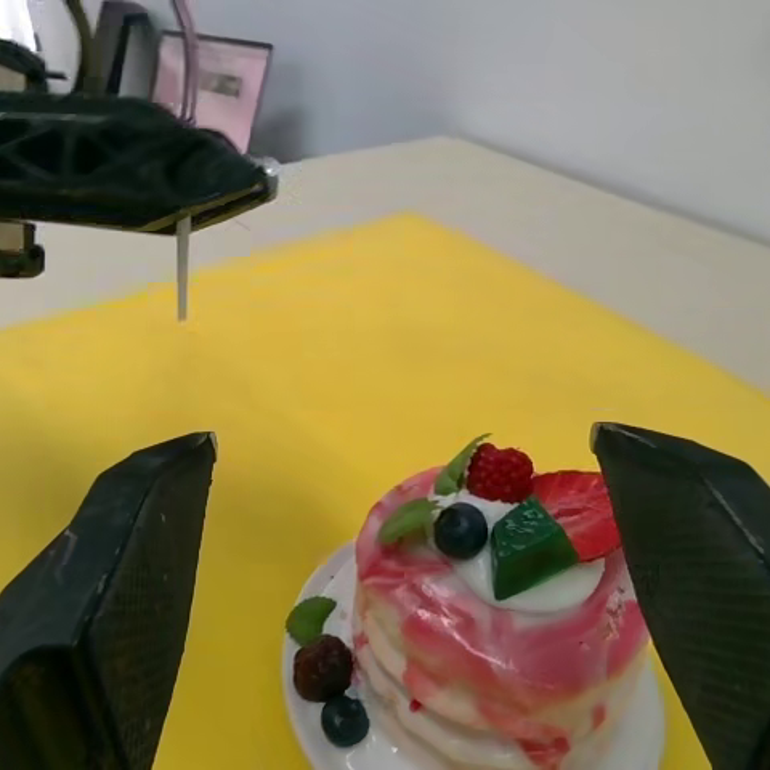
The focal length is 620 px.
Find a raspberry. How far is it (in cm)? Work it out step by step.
Pixel: (501, 474)
Endpoints: (469, 469), (531, 477)
Span in pixels = √((531 - 469)² + (477 - 469)²) = 63 px
Real span ≈ 1.7 cm
Depth = focal length · real span / span in pixels = 620 · 1.7 / 63 = 16.7 cm
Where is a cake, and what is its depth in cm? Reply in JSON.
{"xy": [501, 637], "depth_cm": 15.3}
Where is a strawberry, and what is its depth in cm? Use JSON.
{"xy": [575, 498], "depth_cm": 16.7}
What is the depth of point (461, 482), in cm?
17.9
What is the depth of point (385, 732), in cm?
18.3
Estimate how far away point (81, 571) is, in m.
0.063
